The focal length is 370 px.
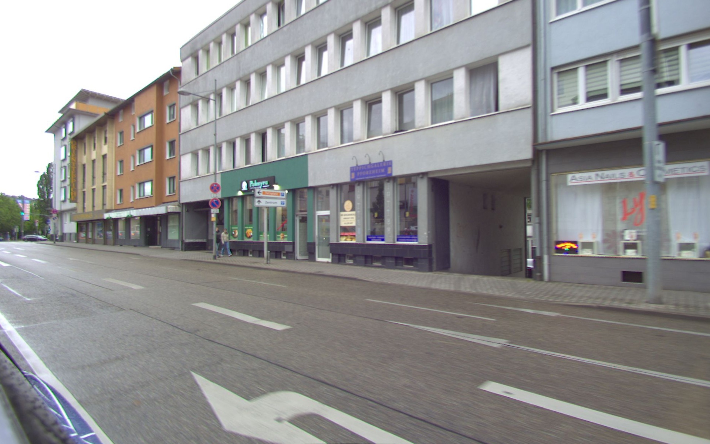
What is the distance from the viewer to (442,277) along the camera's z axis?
12.7m

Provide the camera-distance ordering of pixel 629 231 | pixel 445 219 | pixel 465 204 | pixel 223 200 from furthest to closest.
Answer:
pixel 223 200 > pixel 465 204 > pixel 445 219 > pixel 629 231

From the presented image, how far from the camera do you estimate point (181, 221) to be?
26.9 meters

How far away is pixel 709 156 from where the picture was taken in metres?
8.73

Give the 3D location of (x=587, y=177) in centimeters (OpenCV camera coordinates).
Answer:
(669, -118, 1038)

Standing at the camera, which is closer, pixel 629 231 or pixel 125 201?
pixel 629 231

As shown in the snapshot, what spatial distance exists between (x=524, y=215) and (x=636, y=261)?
43.1ft

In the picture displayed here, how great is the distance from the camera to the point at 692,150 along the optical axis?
8925 millimetres

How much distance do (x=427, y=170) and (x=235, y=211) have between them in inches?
557

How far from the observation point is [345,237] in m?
16.4

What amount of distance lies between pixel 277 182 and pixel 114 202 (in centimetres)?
2614

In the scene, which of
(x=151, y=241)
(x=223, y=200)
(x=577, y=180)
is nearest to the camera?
(x=577, y=180)

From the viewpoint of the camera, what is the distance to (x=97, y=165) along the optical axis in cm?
4002

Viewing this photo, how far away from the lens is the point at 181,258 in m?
23.2

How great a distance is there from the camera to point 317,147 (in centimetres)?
1795

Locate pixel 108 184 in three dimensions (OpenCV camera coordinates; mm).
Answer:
(-24411, -3569, 37336)

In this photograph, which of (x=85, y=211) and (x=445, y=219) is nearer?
(x=445, y=219)

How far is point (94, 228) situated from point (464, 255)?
139ft

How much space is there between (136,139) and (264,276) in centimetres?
2511

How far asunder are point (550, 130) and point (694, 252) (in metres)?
4.63

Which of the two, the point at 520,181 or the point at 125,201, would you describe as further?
the point at 125,201

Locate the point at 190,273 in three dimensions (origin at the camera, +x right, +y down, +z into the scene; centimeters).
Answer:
(-610, 198, 1420)

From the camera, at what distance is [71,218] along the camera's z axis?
47859 mm
